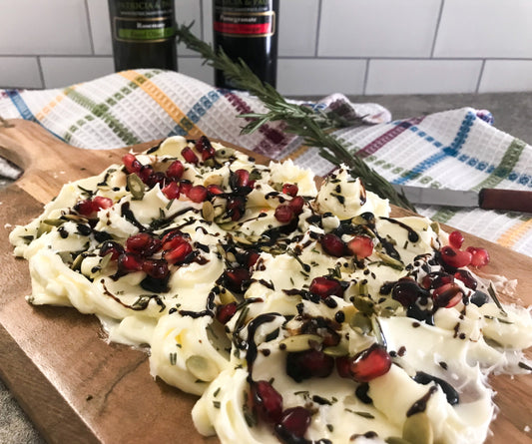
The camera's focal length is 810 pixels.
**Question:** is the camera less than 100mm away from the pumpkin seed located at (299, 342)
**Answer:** No

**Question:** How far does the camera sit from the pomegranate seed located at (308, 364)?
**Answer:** 190mm

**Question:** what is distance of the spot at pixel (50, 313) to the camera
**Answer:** 214mm

